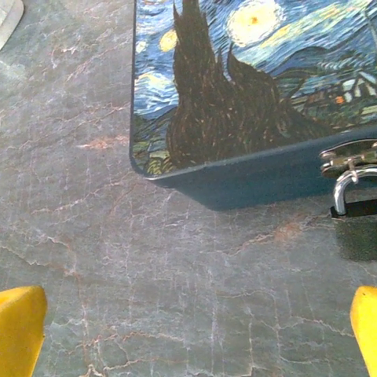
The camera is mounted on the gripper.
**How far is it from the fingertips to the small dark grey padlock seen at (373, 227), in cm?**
8.4 centimetres.

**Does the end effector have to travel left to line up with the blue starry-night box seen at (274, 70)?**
No.

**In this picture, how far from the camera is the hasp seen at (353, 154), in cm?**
10.8 centimetres.

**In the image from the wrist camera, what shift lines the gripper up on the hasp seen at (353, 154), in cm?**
Right: 5.4 centimetres, up: 3.5 centimetres.

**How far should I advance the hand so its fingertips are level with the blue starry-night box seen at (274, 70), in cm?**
5.3 centimetres.

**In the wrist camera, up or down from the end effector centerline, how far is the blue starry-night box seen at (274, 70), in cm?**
Up: 6.1 centimetres.

